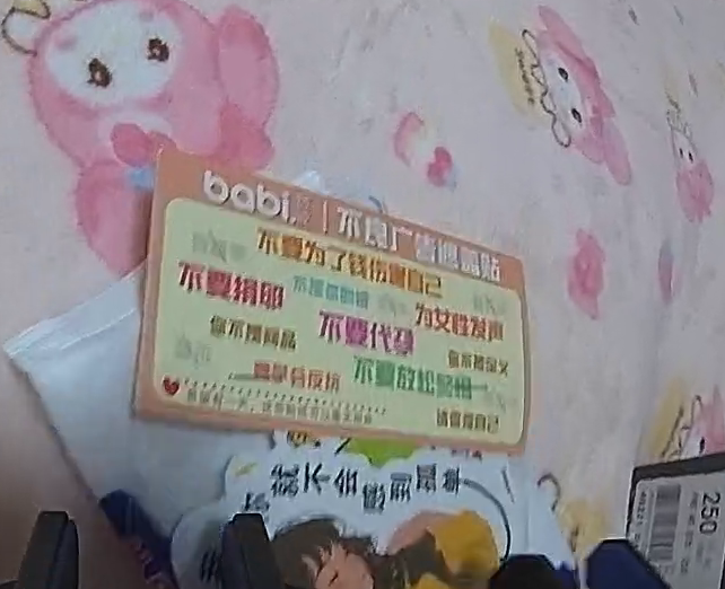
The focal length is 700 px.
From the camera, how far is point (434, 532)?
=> 15.8 cm
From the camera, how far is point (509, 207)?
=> 21.9 cm
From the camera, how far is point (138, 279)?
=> 13.0 cm
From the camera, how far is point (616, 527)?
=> 22.3 cm
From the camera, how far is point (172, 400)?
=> 12.5 cm
